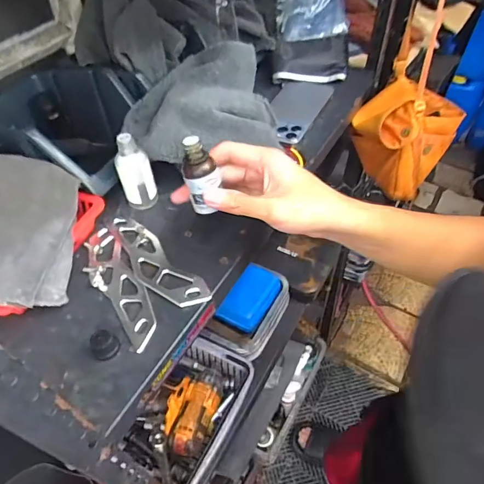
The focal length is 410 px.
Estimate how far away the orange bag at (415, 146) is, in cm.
67.4
